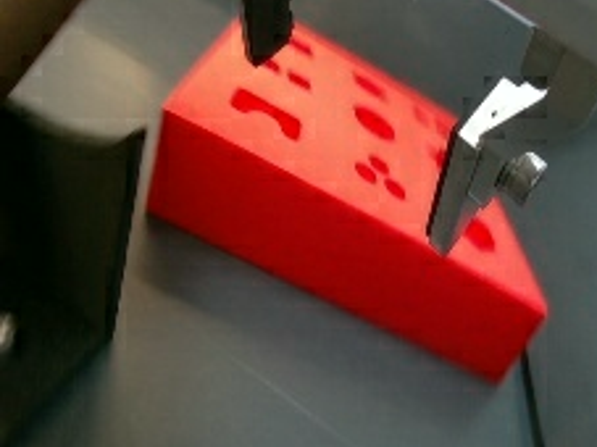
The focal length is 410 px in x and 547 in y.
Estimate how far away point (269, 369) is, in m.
0.19
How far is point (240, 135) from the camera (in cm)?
21.4
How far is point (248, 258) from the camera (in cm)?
23.1
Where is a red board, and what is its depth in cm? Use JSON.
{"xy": [314, 166], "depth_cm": 22.7}
